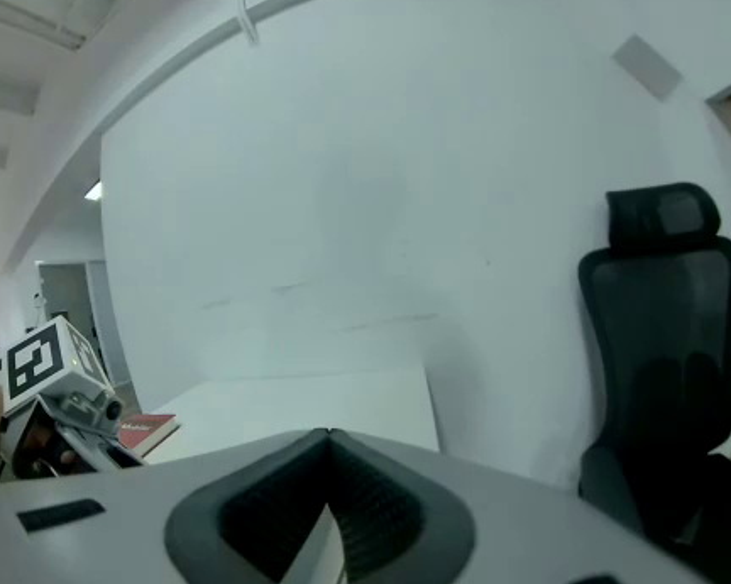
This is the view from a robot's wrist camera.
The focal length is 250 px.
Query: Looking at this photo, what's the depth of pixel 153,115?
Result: About 0.772 m.
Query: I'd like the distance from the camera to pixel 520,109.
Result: About 0.589 m.
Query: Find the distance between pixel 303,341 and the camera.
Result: About 0.738 m.
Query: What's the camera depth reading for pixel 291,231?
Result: About 0.717 m.
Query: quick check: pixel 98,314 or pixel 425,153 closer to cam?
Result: Pixel 425,153.
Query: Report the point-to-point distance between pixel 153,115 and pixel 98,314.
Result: About 4.246 m.
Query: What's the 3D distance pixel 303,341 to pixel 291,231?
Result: About 0.328 m.
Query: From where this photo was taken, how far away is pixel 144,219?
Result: About 0.816 m.
